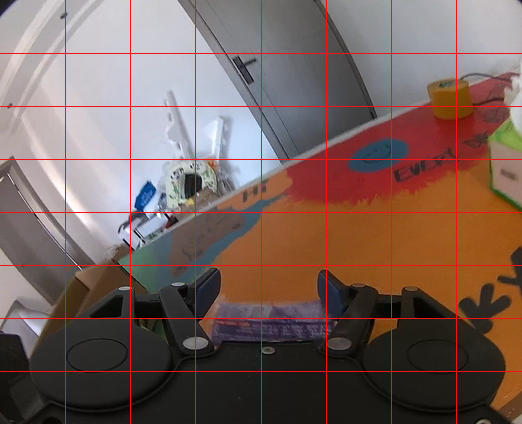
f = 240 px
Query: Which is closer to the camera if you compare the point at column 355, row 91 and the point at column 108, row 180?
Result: point at column 355, row 91
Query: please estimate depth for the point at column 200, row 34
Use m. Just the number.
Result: 1.33
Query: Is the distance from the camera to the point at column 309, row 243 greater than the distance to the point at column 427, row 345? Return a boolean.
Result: True
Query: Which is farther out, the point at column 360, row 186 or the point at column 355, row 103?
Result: point at column 355, row 103
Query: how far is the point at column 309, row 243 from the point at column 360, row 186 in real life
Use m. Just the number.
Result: 0.10
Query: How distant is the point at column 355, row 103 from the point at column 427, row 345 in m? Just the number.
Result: 1.93
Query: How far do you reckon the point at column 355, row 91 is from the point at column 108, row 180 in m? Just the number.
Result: 2.26
